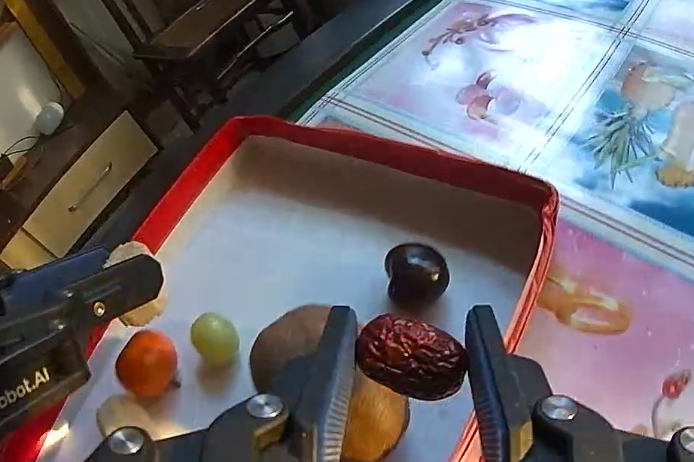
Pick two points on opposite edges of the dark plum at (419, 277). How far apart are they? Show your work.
Real span: about 2.4 cm
Endpoints: (388, 281), (449, 275)
Apparent span = sqrt((449 - 388)^2 + (281 - 275)^2) = 61 px
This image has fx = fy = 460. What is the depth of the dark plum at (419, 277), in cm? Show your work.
Depth = focal length * real span / apparent span = 460 * 2.4 / 61 = 18.1 cm
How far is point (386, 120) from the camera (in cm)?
27.0
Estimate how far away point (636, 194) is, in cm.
19.6
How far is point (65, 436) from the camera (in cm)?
18.2
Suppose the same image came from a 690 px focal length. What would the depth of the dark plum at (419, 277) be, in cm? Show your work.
Depth = focal length * real span / apparent span = 690 * 2.4 / 61 = 27.1 cm
